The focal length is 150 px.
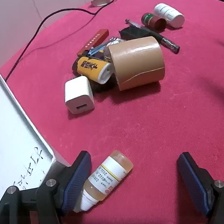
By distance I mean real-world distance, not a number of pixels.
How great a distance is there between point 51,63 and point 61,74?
5.1 cm

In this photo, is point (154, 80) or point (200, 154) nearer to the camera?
point (200, 154)

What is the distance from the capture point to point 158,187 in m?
0.102

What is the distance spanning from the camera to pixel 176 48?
182 millimetres

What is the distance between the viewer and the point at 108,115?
150mm

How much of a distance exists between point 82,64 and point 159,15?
0.185m

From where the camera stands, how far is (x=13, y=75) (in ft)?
0.830

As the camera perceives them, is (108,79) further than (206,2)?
No

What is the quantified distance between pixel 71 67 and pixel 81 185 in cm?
17.0

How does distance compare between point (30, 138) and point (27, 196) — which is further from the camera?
point (30, 138)

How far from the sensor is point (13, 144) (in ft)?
0.487

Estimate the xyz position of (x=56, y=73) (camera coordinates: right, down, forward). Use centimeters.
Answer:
(-8.7, -6.0, 21.2)

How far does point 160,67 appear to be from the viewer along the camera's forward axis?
0.135 m

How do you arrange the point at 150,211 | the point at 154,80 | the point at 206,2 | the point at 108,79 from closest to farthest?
the point at 150,211
the point at 154,80
the point at 108,79
the point at 206,2

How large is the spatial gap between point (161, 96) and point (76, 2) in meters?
0.492

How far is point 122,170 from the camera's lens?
103mm

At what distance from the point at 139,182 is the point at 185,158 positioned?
42 millimetres

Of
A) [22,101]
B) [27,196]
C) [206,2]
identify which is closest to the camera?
[27,196]

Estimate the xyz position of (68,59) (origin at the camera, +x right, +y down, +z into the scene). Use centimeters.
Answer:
(-7.3, -8.5, 22.5)

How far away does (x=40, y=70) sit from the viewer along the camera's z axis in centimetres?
23.0

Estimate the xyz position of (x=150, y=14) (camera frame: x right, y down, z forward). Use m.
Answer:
(0.061, -0.176, 0.217)

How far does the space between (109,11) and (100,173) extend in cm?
39.1

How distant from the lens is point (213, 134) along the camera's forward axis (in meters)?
0.114
